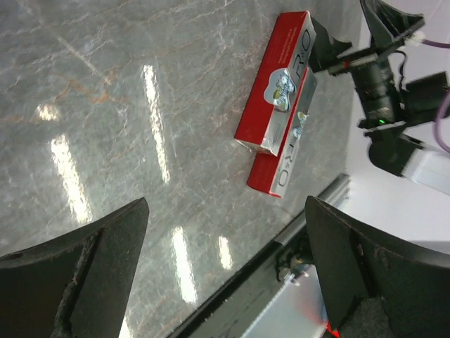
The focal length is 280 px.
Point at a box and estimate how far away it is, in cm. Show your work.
Location: (264, 120)
Opposite edges: (257, 73), (299, 87)
Apparent size = √((299 − 257)² + (87 − 73)²) = 44 px
Actual size ≈ 5.9 cm
Depth = focal length × actual size ÷ apparent size = 280 × 5.9 ÷ 44 = 37.5 cm
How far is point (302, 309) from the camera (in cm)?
73.5
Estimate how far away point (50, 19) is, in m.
0.183
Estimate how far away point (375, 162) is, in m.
0.458
